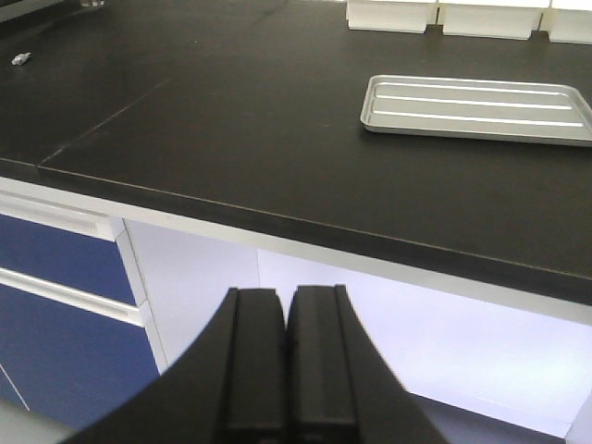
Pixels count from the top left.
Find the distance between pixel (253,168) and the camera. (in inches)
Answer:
17.0 in.
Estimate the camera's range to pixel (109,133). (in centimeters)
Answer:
50.4 cm.
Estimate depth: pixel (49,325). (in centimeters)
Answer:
72.6 cm.
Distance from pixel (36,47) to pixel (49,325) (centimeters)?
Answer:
45.9 cm.
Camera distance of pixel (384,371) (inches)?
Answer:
3.3 in.
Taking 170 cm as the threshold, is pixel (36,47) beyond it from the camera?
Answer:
No.
